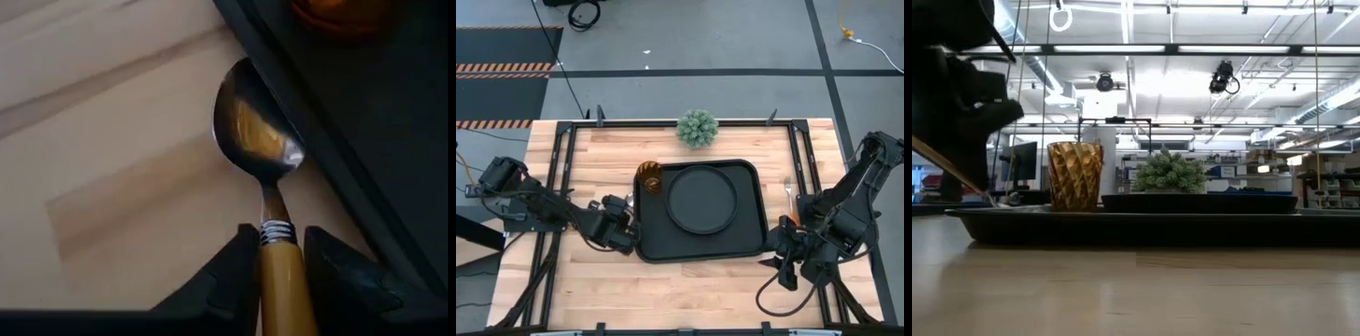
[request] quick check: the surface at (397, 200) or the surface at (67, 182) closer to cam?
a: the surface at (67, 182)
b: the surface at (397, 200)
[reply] b
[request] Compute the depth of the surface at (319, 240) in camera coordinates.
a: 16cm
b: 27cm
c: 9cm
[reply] c
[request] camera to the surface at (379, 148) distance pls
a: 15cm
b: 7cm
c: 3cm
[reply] a
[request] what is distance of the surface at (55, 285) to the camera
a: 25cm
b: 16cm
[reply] b
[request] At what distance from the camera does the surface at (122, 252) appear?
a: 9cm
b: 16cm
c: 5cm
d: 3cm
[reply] b
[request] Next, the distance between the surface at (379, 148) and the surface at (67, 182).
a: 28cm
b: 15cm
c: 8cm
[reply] b
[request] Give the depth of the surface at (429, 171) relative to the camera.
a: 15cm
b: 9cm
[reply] a
